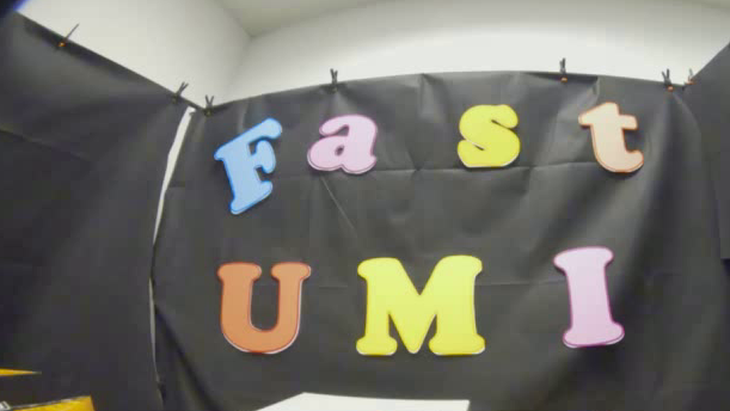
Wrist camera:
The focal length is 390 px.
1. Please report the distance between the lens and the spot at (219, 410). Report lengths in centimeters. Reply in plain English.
The depth of the spot at (219, 410) is 98.5 centimeters.
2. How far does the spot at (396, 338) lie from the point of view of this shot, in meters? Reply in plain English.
Measured from the camera, the spot at (396, 338) is 0.970 meters away.
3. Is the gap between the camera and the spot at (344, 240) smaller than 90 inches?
Yes.
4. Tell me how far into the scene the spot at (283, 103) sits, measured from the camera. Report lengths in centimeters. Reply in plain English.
The depth of the spot at (283, 103) is 136.8 centimeters.
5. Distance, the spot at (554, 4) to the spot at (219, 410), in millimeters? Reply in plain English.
From the spot at (554, 4) to the spot at (219, 410) it is 2422 millimeters.
